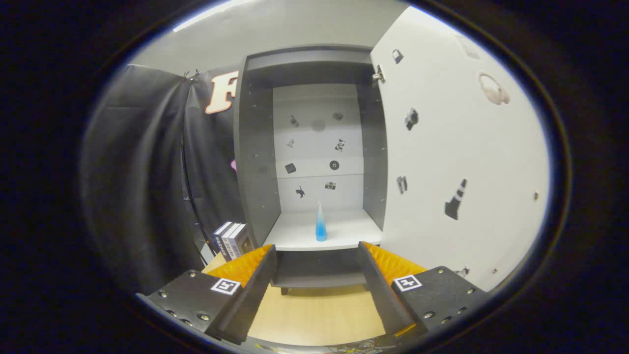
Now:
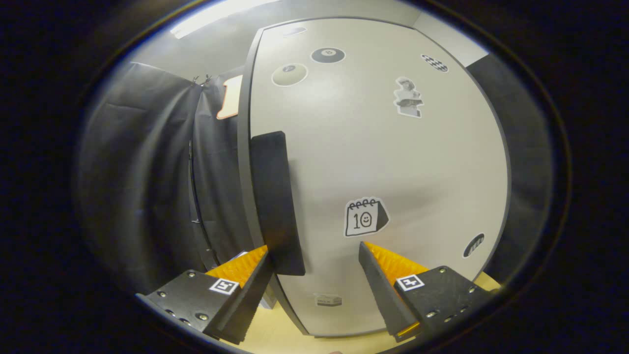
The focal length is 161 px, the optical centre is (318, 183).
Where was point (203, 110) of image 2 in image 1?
[192, 103]
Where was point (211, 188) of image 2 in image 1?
[197, 174]
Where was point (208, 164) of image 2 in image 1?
[195, 151]
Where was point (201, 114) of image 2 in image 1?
[191, 106]
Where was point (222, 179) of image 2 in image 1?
[208, 166]
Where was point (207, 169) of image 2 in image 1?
[194, 156]
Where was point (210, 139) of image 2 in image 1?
[199, 128]
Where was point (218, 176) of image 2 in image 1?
[205, 162]
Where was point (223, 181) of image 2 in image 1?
[209, 168]
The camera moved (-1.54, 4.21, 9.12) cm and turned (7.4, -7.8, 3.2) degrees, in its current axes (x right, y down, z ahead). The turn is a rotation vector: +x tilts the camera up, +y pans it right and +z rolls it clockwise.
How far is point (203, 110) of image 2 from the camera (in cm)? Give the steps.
In image 1: (192, 103)
Lens distortion: too large to triangulate
Depth by eye: about 66.1 cm
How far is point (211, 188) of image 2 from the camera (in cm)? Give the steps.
In image 1: (197, 174)
Lens distortion: too large to triangulate
Depth by eye: about 66.3 cm
